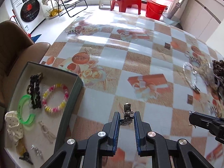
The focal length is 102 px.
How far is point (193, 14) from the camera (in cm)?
86.4
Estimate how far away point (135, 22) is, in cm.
30.9
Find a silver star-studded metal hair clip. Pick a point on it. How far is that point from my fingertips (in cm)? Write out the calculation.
Where the fingertips would meet: at (127, 115), depth ~ 13.1 cm
Silver star-studded metal hair clip: at (127, 116), depth ~ 12.9 cm
Ahead = object depth - fingertip depth = 12.9 - 13.1 = -0.2 cm
Right of the fingertips ~ 0.1 cm
Down from the fingertips ~ 0.1 cm
Distance = sqrt(ahead**2 + right**2 + down**2) = sqrt((-0.2)**2 + 0.1**2 + 0.1**2) = 0.2 cm
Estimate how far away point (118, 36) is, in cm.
27.9
